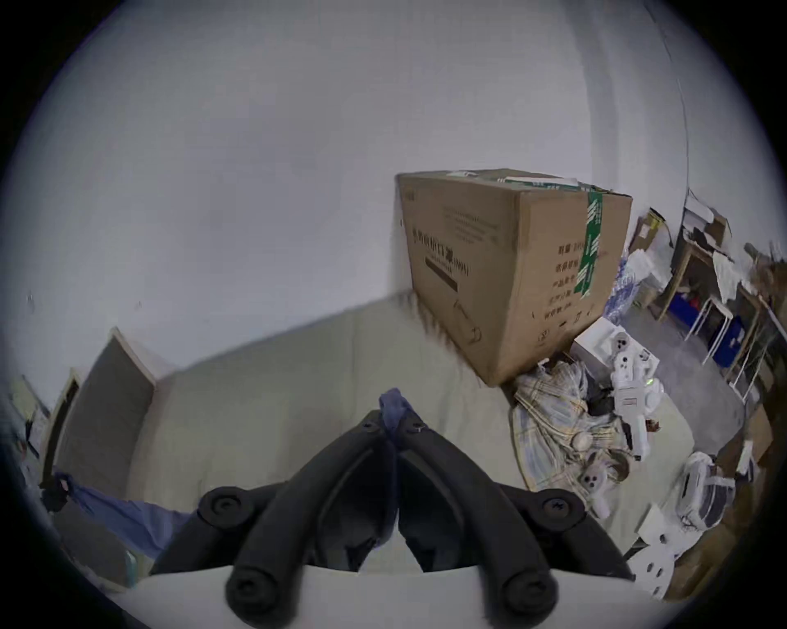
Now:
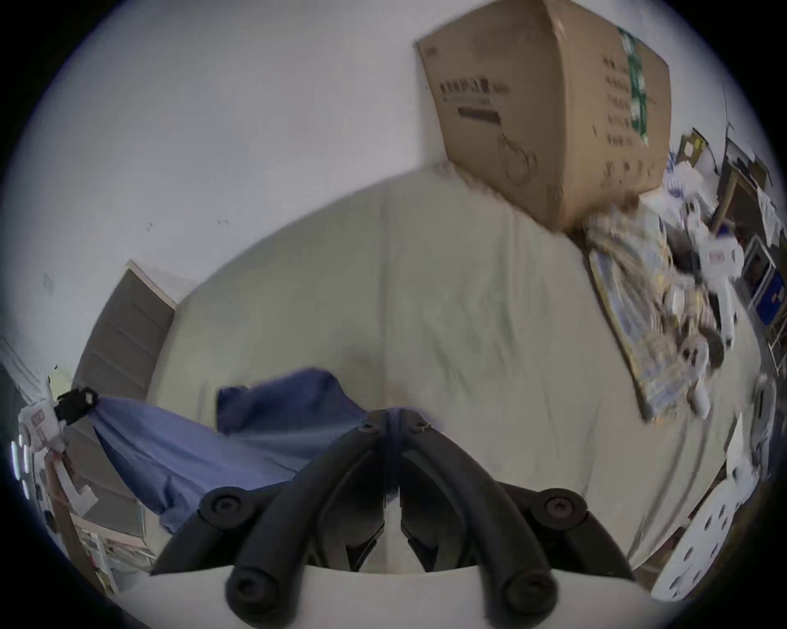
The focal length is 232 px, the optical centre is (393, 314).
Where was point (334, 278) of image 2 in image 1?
[311, 415]
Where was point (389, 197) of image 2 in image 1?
[358, 332]
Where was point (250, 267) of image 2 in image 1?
[232, 373]
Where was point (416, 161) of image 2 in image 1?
[385, 290]
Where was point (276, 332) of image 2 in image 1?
[264, 454]
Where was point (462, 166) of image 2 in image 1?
[424, 302]
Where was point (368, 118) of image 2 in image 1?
[347, 251]
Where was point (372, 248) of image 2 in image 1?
[342, 392]
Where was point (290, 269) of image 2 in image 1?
[271, 393]
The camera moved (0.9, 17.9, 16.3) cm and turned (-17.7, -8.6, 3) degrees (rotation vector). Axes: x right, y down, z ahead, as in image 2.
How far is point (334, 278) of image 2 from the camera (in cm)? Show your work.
In image 1: (311, 415)
Lens distortion: too large to triangulate
Estimated depth ≈ 51.5 cm
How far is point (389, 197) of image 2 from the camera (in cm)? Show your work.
In image 1: (358, 332)
Lens distortion: too large to triangulate
Estimated depth ≈ 67.9 cm
